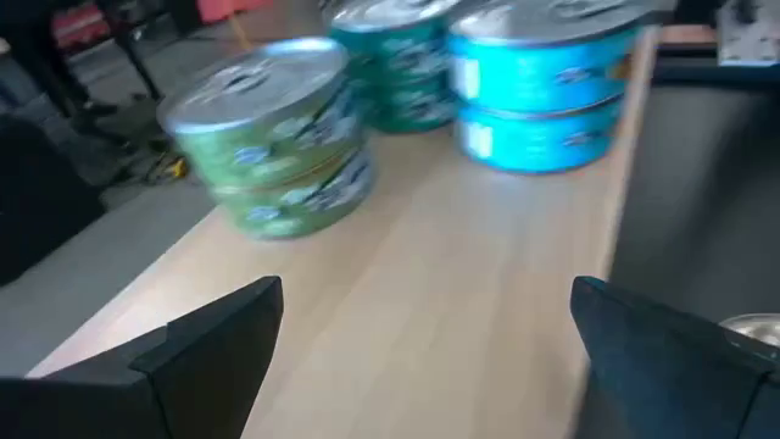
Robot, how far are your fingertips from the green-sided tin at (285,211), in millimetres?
95
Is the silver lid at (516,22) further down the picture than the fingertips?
no
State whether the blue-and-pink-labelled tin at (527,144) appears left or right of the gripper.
right
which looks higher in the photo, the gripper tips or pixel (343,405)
the gripper tips
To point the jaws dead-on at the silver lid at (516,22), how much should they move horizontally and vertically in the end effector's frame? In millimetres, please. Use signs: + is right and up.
+42, +79
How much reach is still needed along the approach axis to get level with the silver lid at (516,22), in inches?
3.6
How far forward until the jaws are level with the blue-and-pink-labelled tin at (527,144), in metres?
0.086
